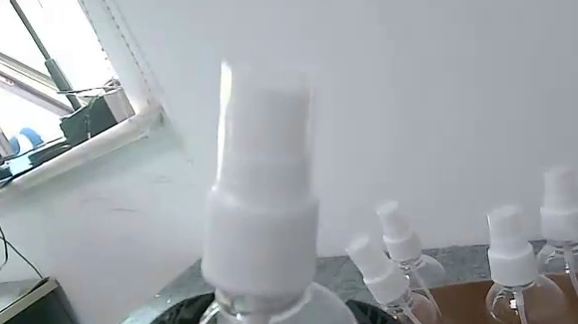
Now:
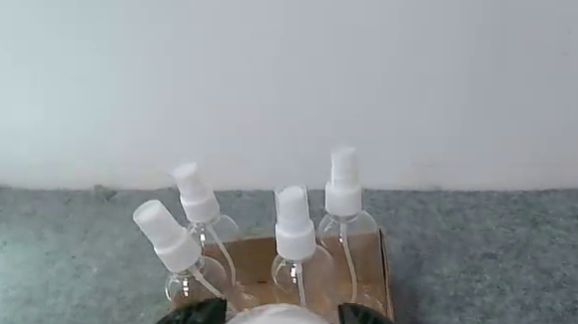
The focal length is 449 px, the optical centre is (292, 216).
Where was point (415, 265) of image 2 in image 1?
out of view
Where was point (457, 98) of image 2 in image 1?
out of view
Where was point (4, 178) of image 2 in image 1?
hidden
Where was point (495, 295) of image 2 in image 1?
out of view
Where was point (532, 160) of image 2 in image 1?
out of view
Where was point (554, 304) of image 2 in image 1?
out of view
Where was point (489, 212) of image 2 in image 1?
out of view
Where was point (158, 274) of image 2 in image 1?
hidden
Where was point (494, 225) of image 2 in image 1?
out of view
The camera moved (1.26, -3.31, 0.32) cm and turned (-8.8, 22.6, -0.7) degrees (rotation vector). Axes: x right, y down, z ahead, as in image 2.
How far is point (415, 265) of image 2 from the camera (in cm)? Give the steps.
Match in image 1: out of view, so can't triangulate
Estimated depth ≈ 38.2 cm
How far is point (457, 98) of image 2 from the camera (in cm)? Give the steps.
Match in image 1: out of view, so can't triangulate
Estimated depth ≈ 41.9 cm
